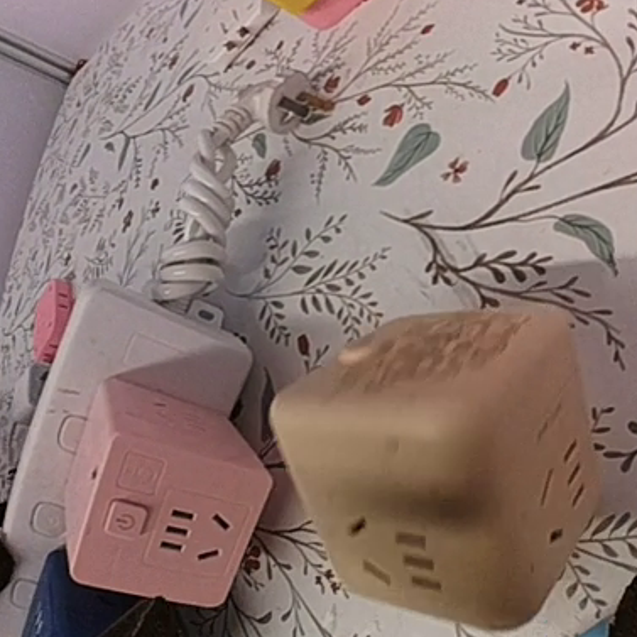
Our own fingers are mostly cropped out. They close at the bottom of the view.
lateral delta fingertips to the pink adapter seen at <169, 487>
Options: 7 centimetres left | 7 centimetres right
7 centimetres left

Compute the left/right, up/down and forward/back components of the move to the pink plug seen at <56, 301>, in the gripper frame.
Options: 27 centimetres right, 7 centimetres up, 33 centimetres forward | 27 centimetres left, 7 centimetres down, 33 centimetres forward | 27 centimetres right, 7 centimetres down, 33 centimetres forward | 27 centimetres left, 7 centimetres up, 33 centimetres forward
27 centimetres left, 7 centimetres down, 33 centimetres forward

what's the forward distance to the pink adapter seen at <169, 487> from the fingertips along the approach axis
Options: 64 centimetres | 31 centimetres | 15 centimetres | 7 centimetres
7 centimetres

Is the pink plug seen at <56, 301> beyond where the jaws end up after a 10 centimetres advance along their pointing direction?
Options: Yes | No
Yes

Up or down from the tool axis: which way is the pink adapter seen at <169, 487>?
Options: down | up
down

